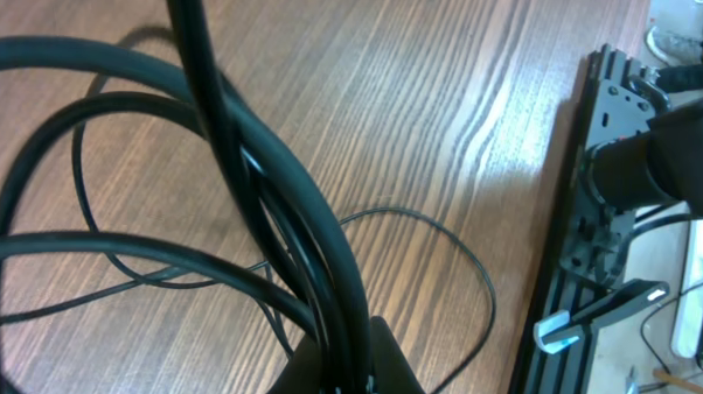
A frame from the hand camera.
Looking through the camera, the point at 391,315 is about 31.2 centimetres away.
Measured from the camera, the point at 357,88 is 34.2 centimetres away.
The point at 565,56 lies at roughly 40.3 centimetres from the camera.
